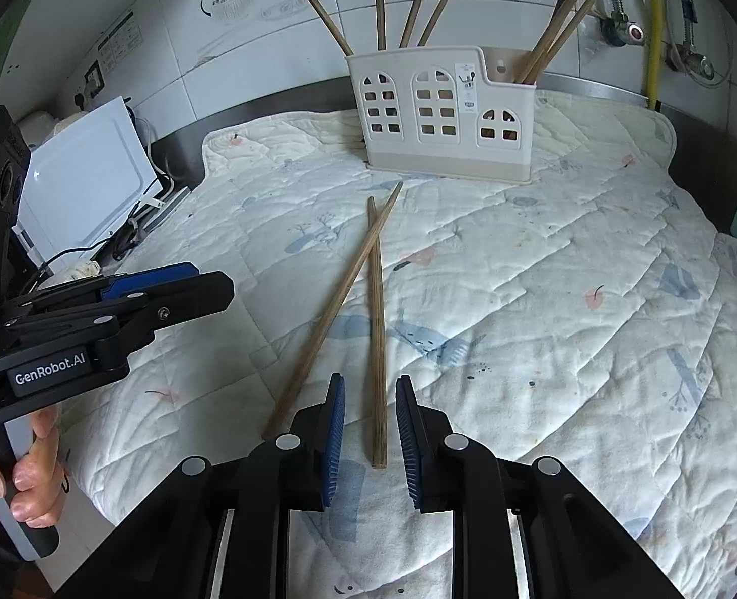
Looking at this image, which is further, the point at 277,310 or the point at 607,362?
the point at 277,310

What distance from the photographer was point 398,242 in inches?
9.22

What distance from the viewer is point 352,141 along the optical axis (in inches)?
16.25

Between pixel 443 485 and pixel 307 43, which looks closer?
pixel 443 485

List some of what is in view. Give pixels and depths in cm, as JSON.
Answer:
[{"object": "holder", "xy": [448, 115], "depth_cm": 25.9}, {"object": "quilt", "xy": [544, 291], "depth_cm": 17.4}]

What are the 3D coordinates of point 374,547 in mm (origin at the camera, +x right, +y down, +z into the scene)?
(3, 100, 96)

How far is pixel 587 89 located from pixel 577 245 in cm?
27.8

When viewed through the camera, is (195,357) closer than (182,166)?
Yes

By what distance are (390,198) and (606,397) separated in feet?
0.796

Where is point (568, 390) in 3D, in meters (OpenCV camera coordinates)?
(0.100, 0.045, 0.126)

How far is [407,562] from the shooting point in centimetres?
8.9

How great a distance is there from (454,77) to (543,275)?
0.651 ft

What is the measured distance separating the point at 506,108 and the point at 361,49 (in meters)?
0.250

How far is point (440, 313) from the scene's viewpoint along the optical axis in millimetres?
178

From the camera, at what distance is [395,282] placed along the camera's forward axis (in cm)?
20.2

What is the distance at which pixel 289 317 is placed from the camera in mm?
199

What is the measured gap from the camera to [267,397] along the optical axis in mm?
160

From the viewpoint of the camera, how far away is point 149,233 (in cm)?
37.3
